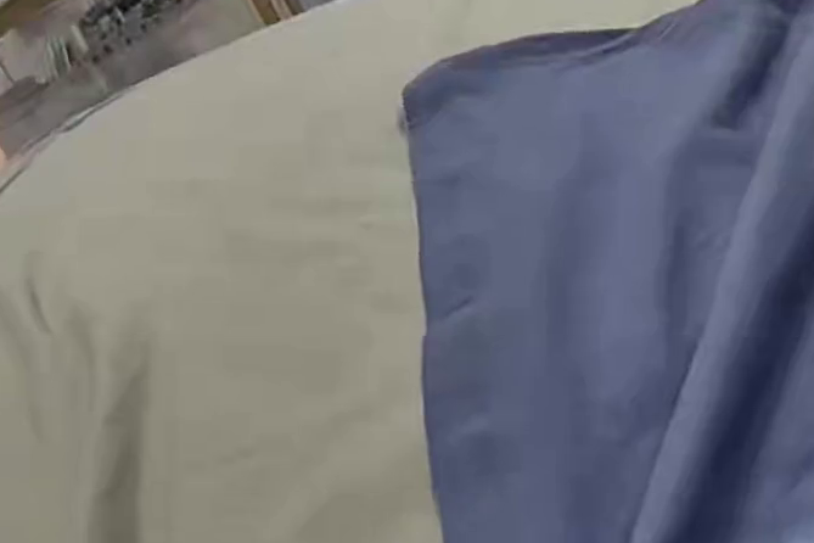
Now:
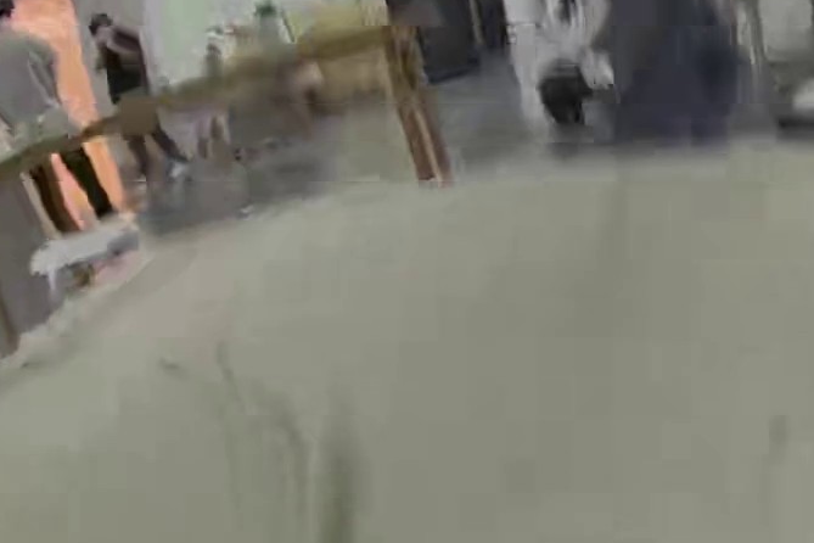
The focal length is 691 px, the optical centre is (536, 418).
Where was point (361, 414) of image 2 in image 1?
[166, 293]
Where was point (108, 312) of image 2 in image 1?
out of view
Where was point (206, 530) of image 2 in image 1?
[1, 484]
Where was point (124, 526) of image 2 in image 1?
out of view
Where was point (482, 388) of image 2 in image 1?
[302, 227]
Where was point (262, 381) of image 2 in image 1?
[69, 285]
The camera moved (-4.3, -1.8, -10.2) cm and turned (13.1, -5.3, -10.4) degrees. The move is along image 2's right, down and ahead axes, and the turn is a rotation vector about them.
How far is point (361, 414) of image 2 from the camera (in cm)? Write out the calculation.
Same point in image 1: (166, 293)
Lens distortion: too large to triangulate
Depth by eye ≈ 48.4 cm
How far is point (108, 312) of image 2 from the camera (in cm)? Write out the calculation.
Same point in image 1: out of view, so can't triangulate
Depth by eye ≈ 84.0 cm
